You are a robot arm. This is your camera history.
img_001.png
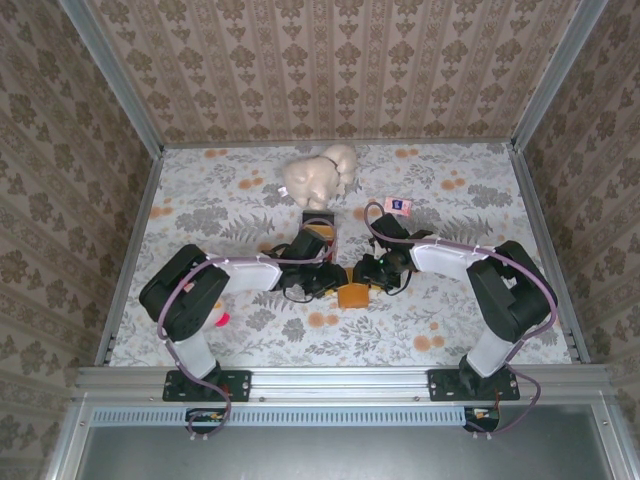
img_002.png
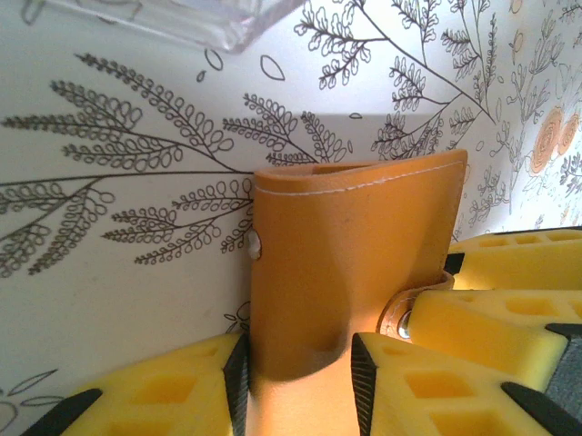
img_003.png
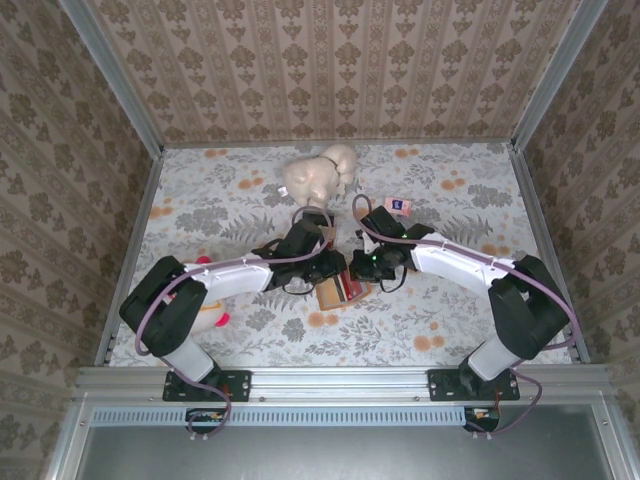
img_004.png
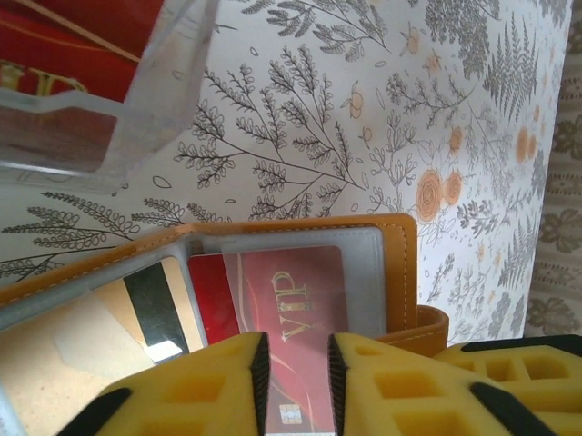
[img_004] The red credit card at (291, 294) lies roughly 1.2 in from the fingertips.
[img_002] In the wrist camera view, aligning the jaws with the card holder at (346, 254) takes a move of 0.4 in right and 1.1 in up.
